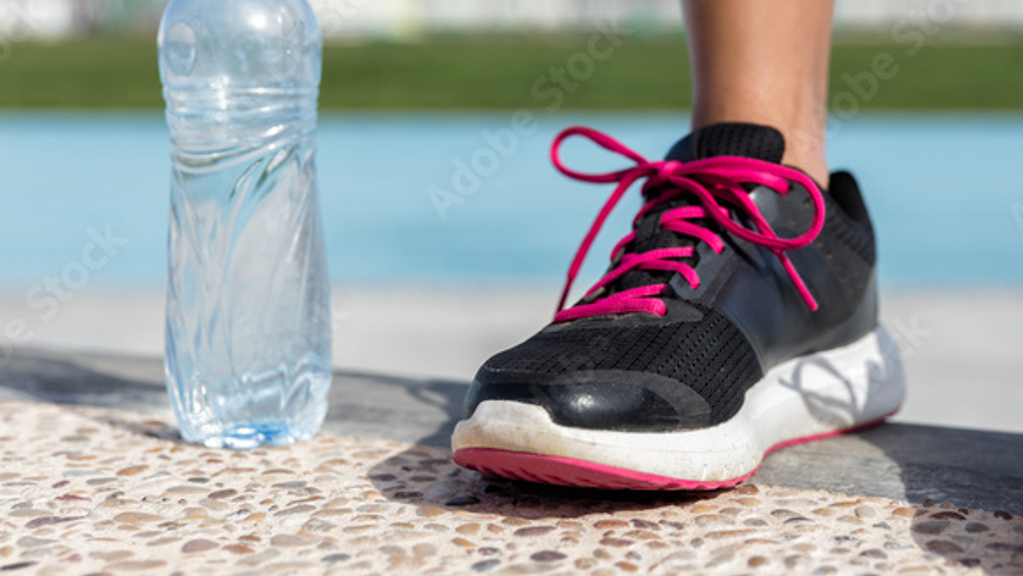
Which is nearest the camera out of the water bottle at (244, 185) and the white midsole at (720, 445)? the white midsole
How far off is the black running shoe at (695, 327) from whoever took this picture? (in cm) 60.3 cm
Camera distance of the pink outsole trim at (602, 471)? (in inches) 22.3 in
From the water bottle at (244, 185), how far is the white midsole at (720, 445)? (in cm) 23.2 cm
